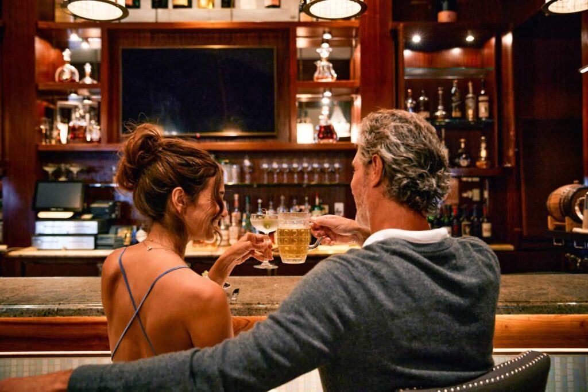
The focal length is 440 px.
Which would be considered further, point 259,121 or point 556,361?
point 259,121

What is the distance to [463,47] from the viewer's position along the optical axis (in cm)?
446

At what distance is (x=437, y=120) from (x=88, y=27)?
138 inches

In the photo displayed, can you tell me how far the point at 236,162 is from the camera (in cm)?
460

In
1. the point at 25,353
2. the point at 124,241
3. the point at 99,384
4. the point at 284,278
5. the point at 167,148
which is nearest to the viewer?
the point at 99,384

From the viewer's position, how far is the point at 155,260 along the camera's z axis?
106 cm

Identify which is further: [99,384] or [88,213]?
[88,213]

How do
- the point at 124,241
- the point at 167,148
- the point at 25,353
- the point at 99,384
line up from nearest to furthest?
the point at 99,384
the point at 167,148
the point at 25,353
the point at 124,241

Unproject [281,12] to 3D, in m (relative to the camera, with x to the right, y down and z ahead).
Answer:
(-0.14, -1.94, 4.66)

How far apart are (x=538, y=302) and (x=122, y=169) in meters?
1.43

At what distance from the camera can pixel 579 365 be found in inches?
64.2

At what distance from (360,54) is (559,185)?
2377 millimetres

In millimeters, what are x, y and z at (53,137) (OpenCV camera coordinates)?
(-2522, -613, 4598)

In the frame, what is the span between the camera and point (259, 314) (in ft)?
4.95

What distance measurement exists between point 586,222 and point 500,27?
2136mm

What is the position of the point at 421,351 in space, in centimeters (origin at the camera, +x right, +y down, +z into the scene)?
(24, 29, 83)

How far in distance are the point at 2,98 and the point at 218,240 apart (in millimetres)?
2573

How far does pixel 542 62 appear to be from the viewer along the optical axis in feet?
14.6

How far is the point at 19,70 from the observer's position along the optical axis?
14.3 feet

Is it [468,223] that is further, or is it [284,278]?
[468,223]

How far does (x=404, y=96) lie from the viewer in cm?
419

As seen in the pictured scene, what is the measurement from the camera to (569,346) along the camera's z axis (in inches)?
62.8

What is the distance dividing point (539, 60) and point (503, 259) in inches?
80.4
